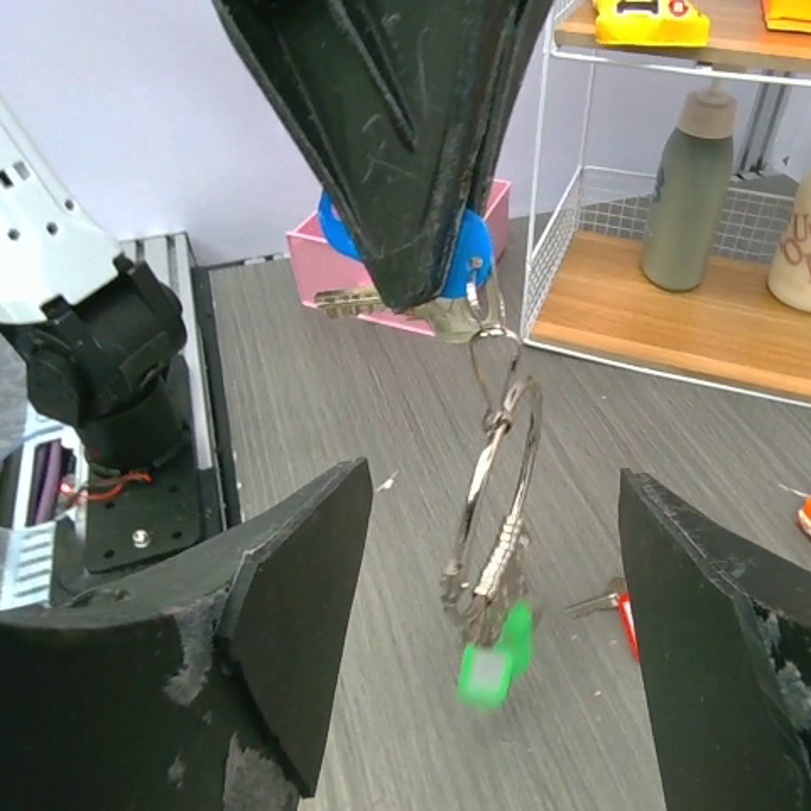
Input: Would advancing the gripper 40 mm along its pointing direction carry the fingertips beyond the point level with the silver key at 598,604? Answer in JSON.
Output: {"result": false}
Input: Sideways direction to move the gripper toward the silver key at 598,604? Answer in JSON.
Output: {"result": "right"}
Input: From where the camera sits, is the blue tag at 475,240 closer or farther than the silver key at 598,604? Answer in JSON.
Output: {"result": "closer"}
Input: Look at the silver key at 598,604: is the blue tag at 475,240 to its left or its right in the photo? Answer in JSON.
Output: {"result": "left"}
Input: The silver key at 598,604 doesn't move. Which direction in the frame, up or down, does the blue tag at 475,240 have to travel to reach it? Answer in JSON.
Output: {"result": "down"}
